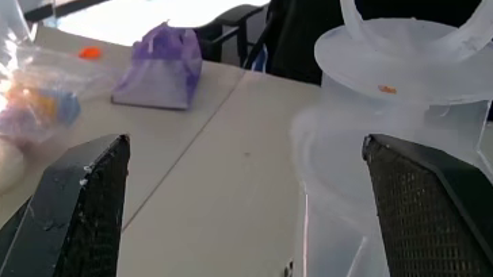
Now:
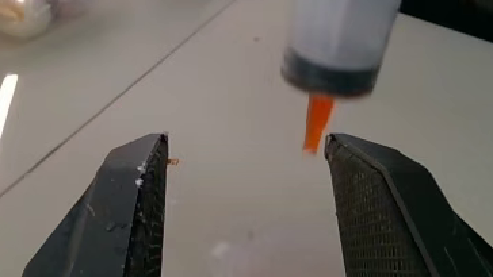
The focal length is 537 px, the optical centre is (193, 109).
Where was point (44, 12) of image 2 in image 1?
[17, 163]
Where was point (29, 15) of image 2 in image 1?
[2, 169]
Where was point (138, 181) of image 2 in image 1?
on the gripper
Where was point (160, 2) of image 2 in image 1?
[140, 124]
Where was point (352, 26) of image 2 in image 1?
hidden
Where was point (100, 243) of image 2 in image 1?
on the gripper
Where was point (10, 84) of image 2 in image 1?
out of view
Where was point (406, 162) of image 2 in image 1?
on the gripper
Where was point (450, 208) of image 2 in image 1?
on the gripper
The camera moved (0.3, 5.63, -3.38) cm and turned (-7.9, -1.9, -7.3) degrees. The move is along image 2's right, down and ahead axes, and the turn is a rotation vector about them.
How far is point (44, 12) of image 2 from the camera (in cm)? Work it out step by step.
Match in image 1: (17, 163)
Lens distortion: small
With the camera's turn undone = (17, 163) rotated by (7.9, 1.9, 7.3) degrees = (36, 67)
Parallax in y = 67 - 12 = 55 px
Pixels from centre = 67 - 109 = -42 px
Depth = (focal length * move down - pixels from centre * move ahead) / parallax = (537 * 5.63 - (-42) * (-3.38)) / 55 = (3023.31 - 141.96) / 55 = 2881.35 / 55 = 52.4 cm
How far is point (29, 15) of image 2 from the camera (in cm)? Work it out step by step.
Match in image 1: (2, 169)
Lens distortion: small
With the camera's turn undone = (2, 169) rotated by (7.9, 1.9, 7.3) degrees = (21, 71)
Parallax in y = 71 - 15 = 56 px
Pixels from centre = 71 - 109 = -38 px
Depth = (focal length * move down - pixels from centre * move ahead) / parallax = (537 * 5.63 - (-38) * (-3.38)) / 56 = (3023.31 - 128.44) / 56 = 2894.87 / 56 = 51.7 cm
